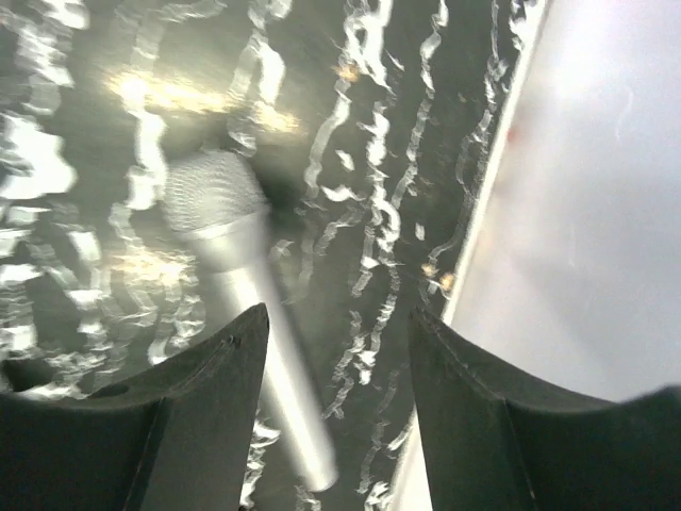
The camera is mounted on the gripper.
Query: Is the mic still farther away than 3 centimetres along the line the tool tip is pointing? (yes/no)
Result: yes
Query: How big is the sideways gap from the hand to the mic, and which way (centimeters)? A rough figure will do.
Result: 6 left
